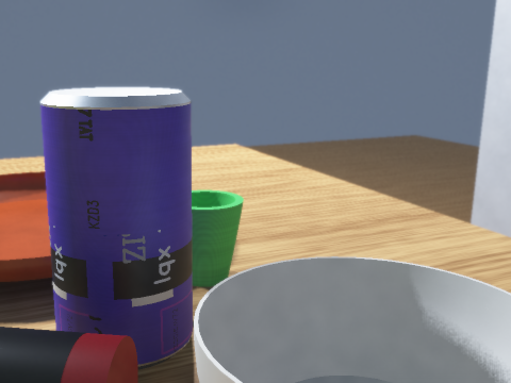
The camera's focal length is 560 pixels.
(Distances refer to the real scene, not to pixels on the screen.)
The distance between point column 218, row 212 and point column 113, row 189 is 10.7cm.
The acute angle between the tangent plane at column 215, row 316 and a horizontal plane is 85 deg.
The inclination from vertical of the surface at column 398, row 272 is 1 deg.
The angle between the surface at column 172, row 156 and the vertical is 0 deg.
